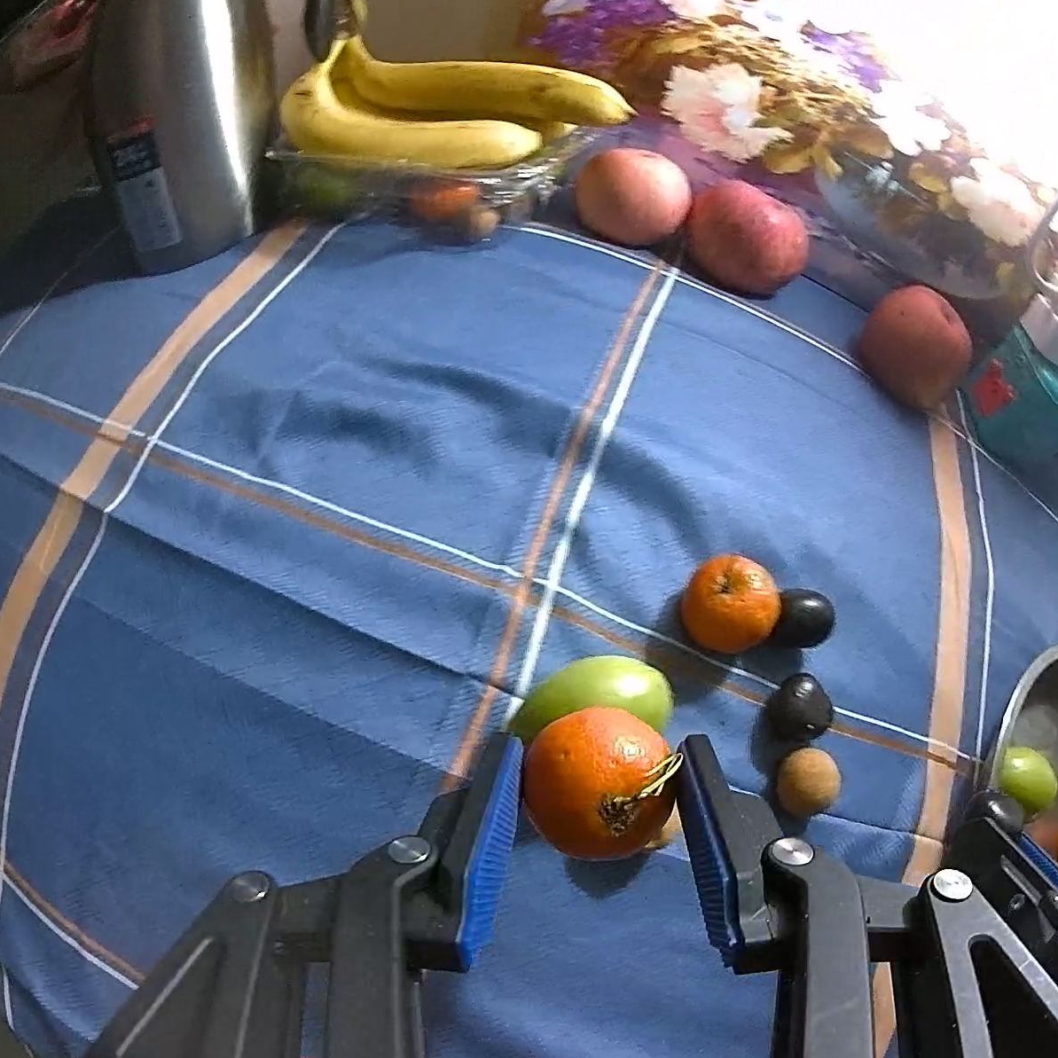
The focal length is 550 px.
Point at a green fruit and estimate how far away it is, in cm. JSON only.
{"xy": [600, 682], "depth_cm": 16.8}
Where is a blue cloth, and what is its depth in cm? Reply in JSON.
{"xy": [231, 542], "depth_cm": 18.3}
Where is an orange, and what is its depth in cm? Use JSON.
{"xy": [600, 770], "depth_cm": 10.7}
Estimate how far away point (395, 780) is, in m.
0.173
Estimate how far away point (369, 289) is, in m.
0.239
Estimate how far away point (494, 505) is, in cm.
21.5
